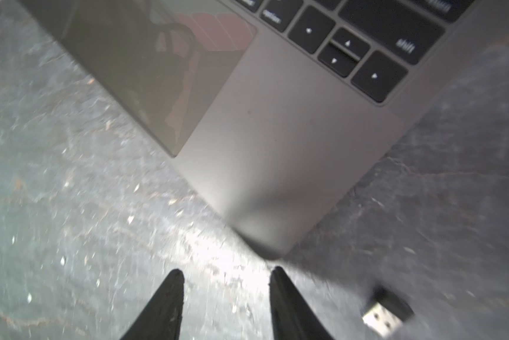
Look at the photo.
- How would you describe where the receiver at pixel (x=387, y=313) is, relative to the fingers, on all three gripper axes in centimetres? Use signs: + is right and up and forward.
= 8.3, -1.9, -0.1
